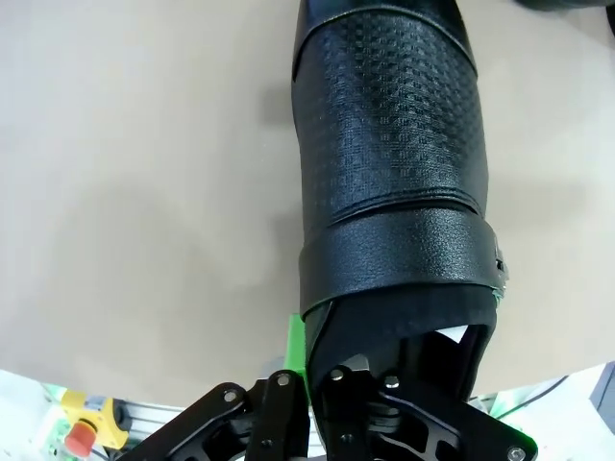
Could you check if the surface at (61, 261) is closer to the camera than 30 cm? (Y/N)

Y

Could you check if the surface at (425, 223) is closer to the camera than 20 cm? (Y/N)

Y

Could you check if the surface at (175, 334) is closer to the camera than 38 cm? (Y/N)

Y

